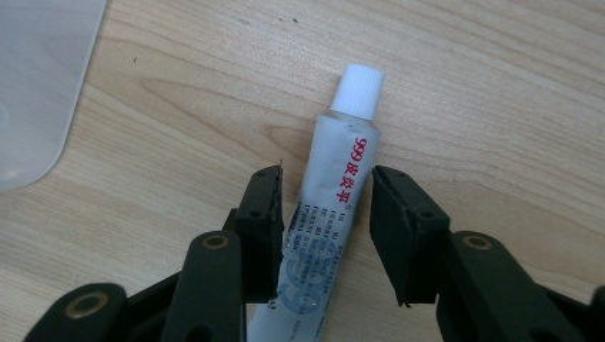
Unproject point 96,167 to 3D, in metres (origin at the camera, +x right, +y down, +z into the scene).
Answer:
(-0.083, -0.001, 0.124)

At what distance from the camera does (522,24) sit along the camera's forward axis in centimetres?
11.3

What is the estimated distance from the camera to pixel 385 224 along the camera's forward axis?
0.084 m

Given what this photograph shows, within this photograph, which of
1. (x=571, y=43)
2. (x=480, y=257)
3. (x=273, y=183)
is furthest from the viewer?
(x=571, y=43)

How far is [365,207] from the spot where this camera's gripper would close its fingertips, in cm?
2.2

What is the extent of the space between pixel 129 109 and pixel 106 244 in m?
0.057

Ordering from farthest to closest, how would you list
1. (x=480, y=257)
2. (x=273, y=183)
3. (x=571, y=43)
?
(x=571, y=43) > (x=273, y=183) > (x=480, y=257)

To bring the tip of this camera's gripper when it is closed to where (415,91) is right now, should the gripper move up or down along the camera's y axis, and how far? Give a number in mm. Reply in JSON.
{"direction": "up", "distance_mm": 36}

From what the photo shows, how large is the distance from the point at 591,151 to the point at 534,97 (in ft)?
0.102

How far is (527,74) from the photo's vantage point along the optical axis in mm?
115

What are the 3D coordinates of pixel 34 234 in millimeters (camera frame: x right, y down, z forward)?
(-111, 27, 128)

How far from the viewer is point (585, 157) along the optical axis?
0.389 ft

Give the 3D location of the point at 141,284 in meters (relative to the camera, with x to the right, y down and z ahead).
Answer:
(-0.067, 0.048, 0.130)

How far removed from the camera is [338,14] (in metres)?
0.114

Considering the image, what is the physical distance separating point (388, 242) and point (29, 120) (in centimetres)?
14.2

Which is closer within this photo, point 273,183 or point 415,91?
point 273,183

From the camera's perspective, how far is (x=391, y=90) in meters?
0.117

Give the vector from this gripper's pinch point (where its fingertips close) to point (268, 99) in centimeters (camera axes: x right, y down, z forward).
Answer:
(-2.1, -3.4, 0.6)

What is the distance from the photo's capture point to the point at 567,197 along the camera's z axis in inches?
4.76

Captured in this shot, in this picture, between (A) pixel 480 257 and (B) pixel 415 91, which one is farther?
(B) pixel 415 91

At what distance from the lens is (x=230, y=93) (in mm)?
119

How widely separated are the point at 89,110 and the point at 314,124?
0.089 m

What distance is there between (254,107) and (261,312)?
3.04 inches

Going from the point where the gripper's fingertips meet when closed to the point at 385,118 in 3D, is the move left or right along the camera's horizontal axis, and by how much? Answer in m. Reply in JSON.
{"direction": "right", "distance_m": 0.023}

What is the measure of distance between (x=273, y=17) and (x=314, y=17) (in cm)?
1.5

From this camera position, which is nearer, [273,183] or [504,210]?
[273,183]

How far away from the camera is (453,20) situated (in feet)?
0.371
